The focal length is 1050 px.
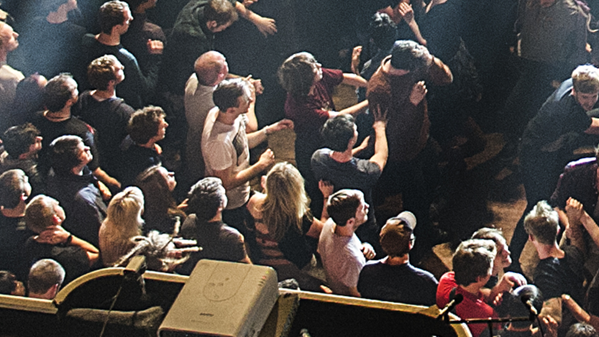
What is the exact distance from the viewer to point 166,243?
20.8 feet

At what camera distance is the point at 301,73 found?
665 centimetres

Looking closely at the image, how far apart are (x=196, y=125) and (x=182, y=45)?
596mm

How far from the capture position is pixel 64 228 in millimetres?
6534

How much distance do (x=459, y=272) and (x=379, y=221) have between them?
725 millimetres

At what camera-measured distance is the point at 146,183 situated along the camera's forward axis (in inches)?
260

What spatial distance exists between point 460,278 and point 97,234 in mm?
2287

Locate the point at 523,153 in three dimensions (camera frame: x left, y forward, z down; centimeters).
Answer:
(-134, 626, -9)

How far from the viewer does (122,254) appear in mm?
6477

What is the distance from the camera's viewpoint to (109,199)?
21.7ft

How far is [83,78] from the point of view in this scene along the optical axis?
6.96m

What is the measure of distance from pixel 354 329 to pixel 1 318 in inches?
61.4

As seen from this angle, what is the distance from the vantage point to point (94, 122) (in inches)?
268

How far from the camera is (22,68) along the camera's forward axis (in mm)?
7055

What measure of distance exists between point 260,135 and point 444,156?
1163 mm

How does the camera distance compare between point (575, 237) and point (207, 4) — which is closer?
point (575, 237)

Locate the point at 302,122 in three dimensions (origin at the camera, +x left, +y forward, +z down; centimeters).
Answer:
(-2, 659, -29)

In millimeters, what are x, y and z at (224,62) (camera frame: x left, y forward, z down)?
(484, 6835, -685)

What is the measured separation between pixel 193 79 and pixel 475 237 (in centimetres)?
212
